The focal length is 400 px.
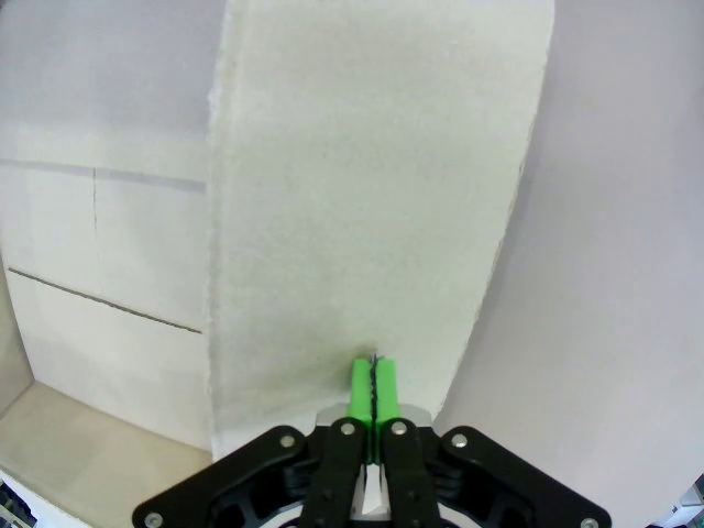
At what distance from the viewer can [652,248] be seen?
0.611 feet

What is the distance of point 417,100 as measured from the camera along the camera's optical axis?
0.11 m

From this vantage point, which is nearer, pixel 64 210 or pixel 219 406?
pixel 219 406

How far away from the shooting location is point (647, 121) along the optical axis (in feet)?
0.52

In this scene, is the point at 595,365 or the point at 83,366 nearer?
the point at 595,365

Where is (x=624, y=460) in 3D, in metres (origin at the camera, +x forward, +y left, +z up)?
(0.259, -0.239, -0.164)

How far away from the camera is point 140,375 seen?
25.9cm

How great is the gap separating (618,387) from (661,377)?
0.136ft

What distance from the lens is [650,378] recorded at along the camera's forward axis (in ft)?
0.73

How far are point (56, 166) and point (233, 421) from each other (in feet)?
0.67

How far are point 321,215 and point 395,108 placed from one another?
0.127ft

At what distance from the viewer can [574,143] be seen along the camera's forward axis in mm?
171

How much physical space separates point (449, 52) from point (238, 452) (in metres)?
0.13

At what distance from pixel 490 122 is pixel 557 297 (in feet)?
0.43

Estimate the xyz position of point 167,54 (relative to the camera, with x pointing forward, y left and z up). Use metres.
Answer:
(0.167, 0.096, 0.114)

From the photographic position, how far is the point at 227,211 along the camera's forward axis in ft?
0.34

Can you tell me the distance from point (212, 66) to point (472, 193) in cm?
14.0

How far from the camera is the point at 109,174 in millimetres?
198

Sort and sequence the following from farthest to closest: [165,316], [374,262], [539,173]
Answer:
[165,316]
[539,173]
[374,262]

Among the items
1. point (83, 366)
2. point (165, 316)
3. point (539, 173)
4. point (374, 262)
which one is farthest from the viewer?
point (83, 366)

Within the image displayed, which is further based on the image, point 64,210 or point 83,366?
point 83,366

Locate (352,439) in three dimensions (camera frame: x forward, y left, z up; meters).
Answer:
(0.096, 0.000, -0.043)

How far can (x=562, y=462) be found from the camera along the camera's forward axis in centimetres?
26.1
